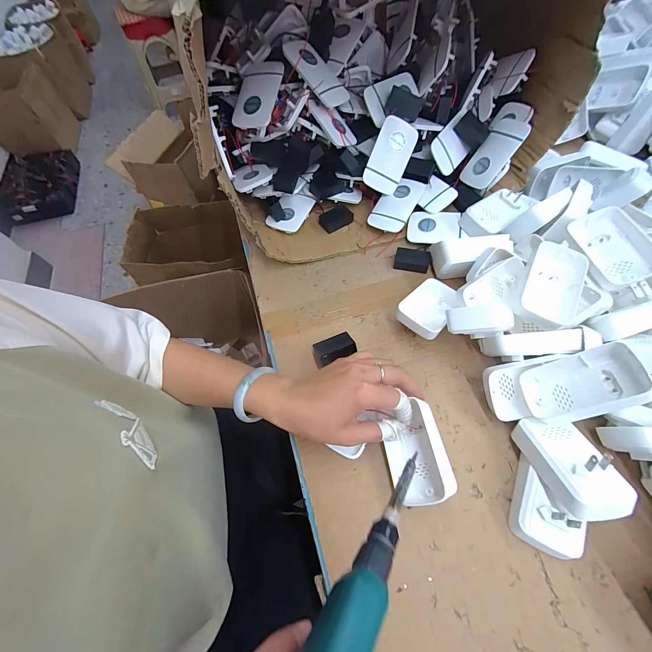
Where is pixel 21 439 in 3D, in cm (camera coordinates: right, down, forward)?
(-17.3, 6.4, 17.0)

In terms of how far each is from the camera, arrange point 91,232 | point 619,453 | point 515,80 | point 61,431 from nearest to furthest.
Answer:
point 61,431, point 619,453, point 515,80, point 91,232

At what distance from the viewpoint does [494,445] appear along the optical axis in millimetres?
330

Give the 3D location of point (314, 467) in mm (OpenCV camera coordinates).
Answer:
(-12, 155, 328)

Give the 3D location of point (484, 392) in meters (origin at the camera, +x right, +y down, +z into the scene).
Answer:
(0.185, 0.078, 0.350)

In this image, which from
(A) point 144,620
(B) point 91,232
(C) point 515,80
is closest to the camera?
(A) point 144,620

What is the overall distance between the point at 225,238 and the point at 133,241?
344 mm

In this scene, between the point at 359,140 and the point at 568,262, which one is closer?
the point at 568,262

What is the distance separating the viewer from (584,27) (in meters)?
0.366

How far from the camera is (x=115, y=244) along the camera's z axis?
1.554 metres

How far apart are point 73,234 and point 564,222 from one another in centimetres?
209.4

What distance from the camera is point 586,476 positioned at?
10.25 inches

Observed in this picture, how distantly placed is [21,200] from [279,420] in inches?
83.26

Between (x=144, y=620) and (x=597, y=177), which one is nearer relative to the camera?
(x=144, y=620)

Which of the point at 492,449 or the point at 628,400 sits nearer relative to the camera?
the point at 628,400

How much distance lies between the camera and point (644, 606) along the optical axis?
10.37 inches

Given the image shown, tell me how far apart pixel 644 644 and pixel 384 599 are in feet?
0.903

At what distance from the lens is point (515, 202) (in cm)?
42.9

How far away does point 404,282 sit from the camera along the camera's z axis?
0.440 m

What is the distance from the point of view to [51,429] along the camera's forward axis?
187mm

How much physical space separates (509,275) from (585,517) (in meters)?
0.260

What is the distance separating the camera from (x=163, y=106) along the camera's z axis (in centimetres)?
205.3

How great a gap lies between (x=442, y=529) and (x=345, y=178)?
18.93 inches
